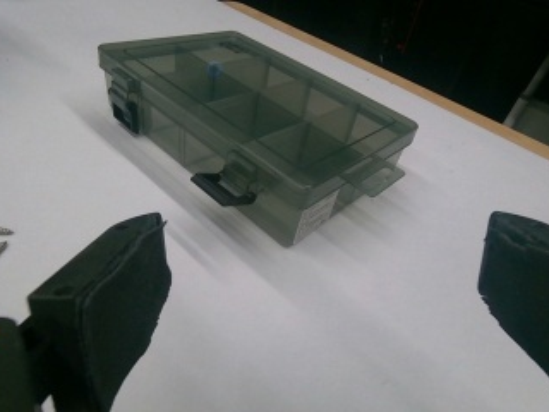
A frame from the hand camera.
Question: Compute the depth of the point at <434, 306> in camera coordinates. Roughly is fine. Use a full sentence.
Answer: The camera sees the point at <434, 306> at a depth of 203 mm.

Question: From the camera, how far is the point at <345, 203>? Roughly is fine. Use a full sentence.
Answer: The camera's distance to the point at <345, 203> comes out to 252 mm.

Question: Estimate the true distance between the point at <345, 203> and the point at <83, 60>. Roughly is fine. Use a full sentence.
Answer: The vector from the point at <345, 203> to the point at <83, 60> has a length of 285 mm.

Question: The point at <256, 306> — depth? Roughly is fine. Use a full sentence.
Answer: In camera coordinates, the point at <256, 306> has a depth of 185 mm.

Question: Estimate the real-world distance between the point at <398, 91> and the point at <434, 306>. Roughly is fine. Use a full sentence.
Answer: In the real scene, the point at <398, 91> and the point at <434, 306> are separated by 309 mm, point to point.

Question: State how much farther from the camera the point at <323, 232> is than the point at <429, 375>. Roughly is fine. Use a full sentence.
Answer: The additional distance from the camera to the point at <323, 232>, beyond the point at <429, 375>, is 62 mm.

